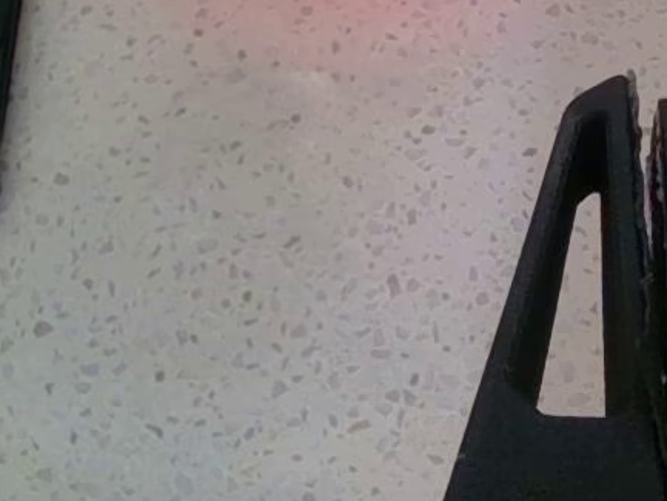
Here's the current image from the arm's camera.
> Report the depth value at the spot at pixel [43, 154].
31.6 cm from the camera.
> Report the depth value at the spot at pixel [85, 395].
28.7 cm from the camera.
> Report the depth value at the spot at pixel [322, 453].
27.1 cm from the camera.
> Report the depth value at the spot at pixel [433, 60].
30.5 cm from the camera.
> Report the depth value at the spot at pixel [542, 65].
29.8 cm from the camera.
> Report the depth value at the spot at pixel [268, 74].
31.3 cm from the camera.
